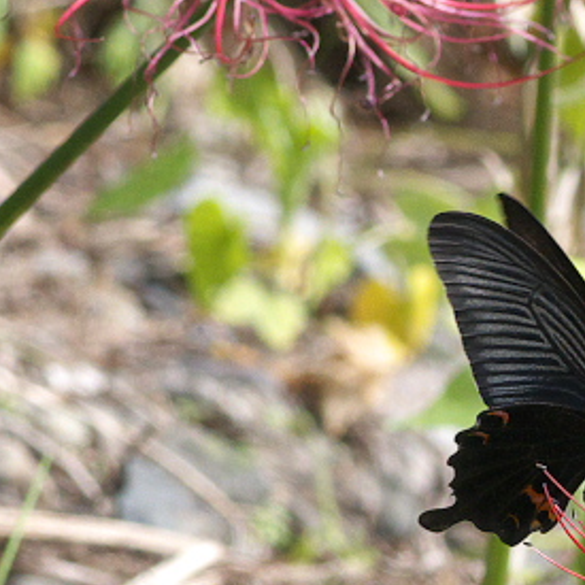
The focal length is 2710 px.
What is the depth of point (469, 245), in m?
0.67
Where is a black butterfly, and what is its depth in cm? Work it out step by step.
Position in the image: (535, 379)
Opposite edges: (505, 196), (556, 524)
Apparent size = sqrt((556 - 505)**2 + (524 - 196)**2) = 332 px
Physical size ~ 8.4 cm
Depth = focal length * physical size / apparent size = 2710 * 8.4 / 332 = 68.6 cm
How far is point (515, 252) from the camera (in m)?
0.66
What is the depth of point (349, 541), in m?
1.26
